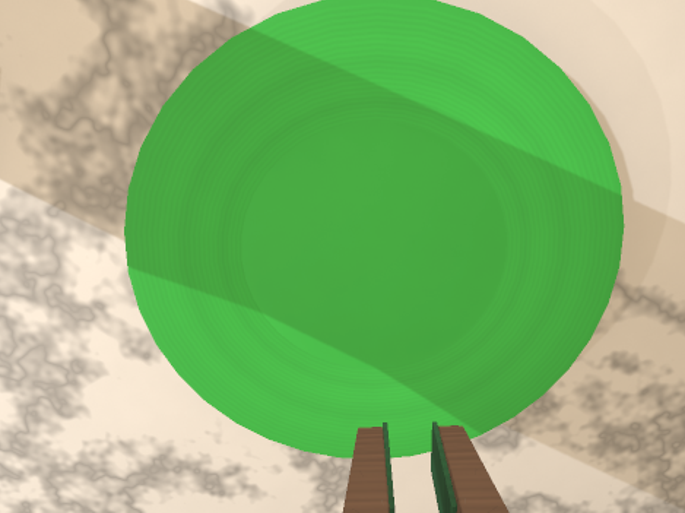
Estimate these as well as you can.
Q1. Figure out whether the spot at 219,341 lies left or right of the hand.
A1. Left.

Q2. In which direction and by how much should the end effector translate sideways to align with the plate seen at 373,224? I need it in mm.
A2. For the plate seen at 373,224: 4 millimetres left.

Q3. Report the distance the plate seen at 373,224 lies ahead of the fingertips along the gripper's heading. I need it in mm.
A3. Approximately 131 millimetres.

Q4. Determine the left-right offset of the spot at 577,450 from the fingertips. I need it in mm.
A4. Best guess: 125 millimetres right.

Q5. In the left-right direction, how far is the spot at 48,309 from the fingers? I need it in mm.
A5. 177 millimetres left, more or less.

Q6. To point my fingers straight at the plate seen at 373,224, up or down in my image?
A6. Shift up.

Q7. Can you tell how far the spot at 577,450 is from the camera? I need it in mm.
A7. The spot at 577,450 sits about 280 millimetres away.

